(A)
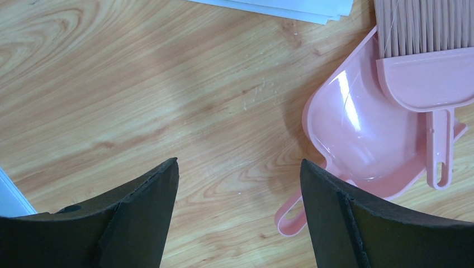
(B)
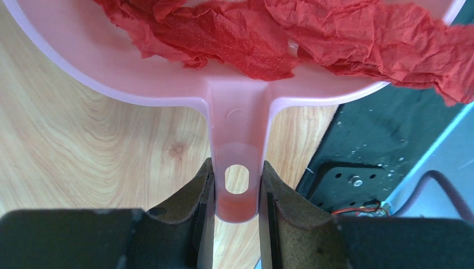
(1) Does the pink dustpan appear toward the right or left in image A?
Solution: right
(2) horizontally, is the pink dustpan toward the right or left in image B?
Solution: left
